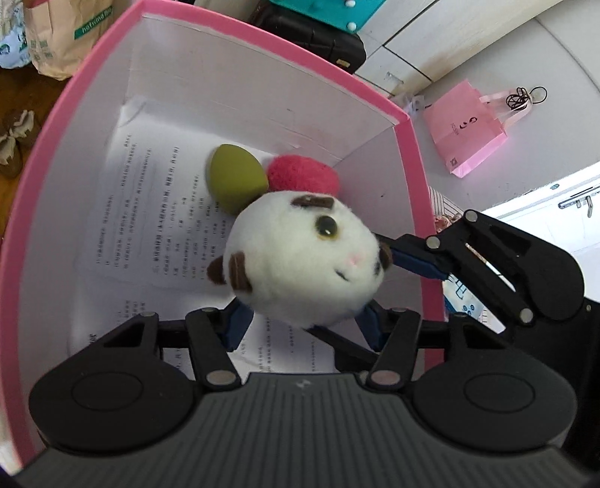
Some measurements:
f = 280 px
extra depth of the point at x=398, y=14 over the point at x=280, y=197: 59.8 centimetres
the point at x=398, y=14 / the point at x=356, y=227 distance: 101.4 centimetres
the point at x=291, y=16 depth from viewpoint: 57.9 centimetres
